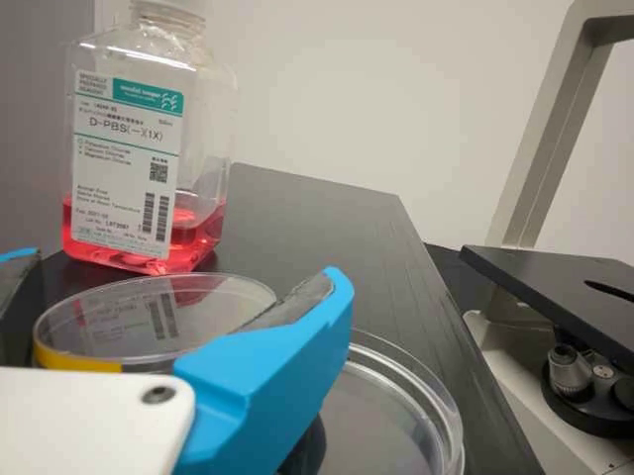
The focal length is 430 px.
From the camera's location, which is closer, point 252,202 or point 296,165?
point 252,202

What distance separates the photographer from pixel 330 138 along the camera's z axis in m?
0.993

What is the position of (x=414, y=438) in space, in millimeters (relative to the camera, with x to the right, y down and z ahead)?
(36, 72, 156)

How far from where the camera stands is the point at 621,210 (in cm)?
95.9

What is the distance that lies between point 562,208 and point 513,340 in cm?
73.6

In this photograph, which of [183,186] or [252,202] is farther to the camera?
[252,202]

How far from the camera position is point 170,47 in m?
0.213

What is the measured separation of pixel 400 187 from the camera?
1.012 meters

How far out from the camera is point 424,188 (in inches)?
39.63

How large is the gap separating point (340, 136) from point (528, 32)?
1.410 feet

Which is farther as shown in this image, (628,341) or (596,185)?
(596,185)

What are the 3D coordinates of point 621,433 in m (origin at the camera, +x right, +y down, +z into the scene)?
(0.195, 0.124, 0.275)

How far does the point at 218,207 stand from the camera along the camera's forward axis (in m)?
0.272

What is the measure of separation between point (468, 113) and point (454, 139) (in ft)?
0.195

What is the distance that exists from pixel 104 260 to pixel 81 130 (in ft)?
0.228

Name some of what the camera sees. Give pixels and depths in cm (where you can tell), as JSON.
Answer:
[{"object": "open petri dish", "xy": [396, 406], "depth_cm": 17.1}, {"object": "clear round lid", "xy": [150, 308]}]

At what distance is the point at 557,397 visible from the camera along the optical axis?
0.297 metres

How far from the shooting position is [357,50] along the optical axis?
3.047ft
